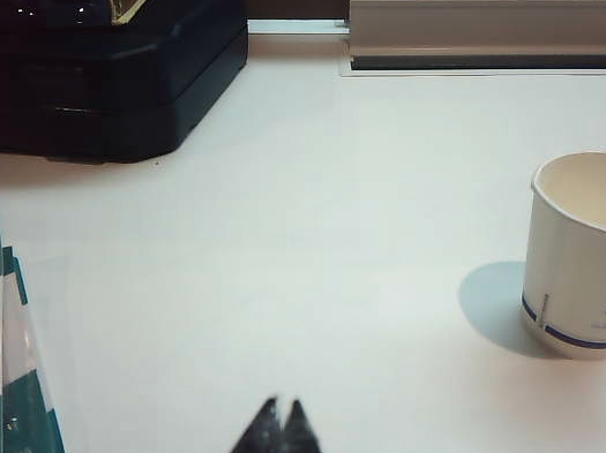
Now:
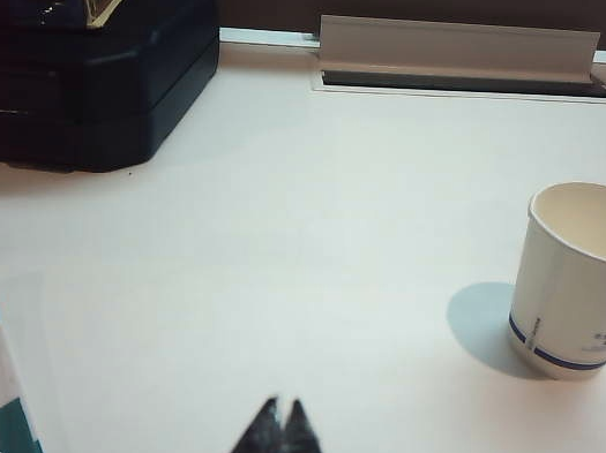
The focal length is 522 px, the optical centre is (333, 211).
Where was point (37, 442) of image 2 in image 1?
[51, 411]
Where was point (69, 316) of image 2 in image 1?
[91, 297]
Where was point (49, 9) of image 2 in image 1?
[80, 9]
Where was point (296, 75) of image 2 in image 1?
[324, 62]
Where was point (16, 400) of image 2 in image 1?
[33, 372]
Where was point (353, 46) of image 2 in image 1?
[383, 30]
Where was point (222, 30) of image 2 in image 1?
[251, 22]
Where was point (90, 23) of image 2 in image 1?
[115, 20]
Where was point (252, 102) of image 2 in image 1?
[279, 90]
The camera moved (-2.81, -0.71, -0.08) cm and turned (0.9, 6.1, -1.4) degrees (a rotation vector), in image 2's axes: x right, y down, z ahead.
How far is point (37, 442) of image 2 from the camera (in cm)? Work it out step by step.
In image 1: (51, 411)
Lens distortion: small
Corrected for the turn = (51, 411) rotated by (-0.9, -6.1, 1.4) degrees = (-33, 426)
Parallax in x = -33 − 37 = -70 px
Pixels from centre = -33 − 333 = -366 px
Depth = (focal length × move right − pixels from centre × move ahead) ÷ parallax = (522 × (-2.81) − (-366) × (-0.08)) ÷ (-70) = (-1466.82 − 29.28) ÷ (-70) = -1496.1 ÷ (-70) = 21.4 cm
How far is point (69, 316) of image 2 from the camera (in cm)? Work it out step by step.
In image 1: (91, 297)
Lens distortion: small
Corrected for the turn = (91, 297) rotated by (-0.9, -6.1, 1.4) degrees = (17, 304)
Parallax in x = 17 − 69 = -52 px
Pixels from centre = 17 − 333 = -316 px
Depth = (focal length × move right − pixels from centre × move ahead) ÷ parallax = (522 × (-2.81) − (-316) × (-0.08)) ÷ (-52) = (-1466.82 − 25.28) ÷ (-52) = -1492.1 ÷ (-52) = 28.7 cm
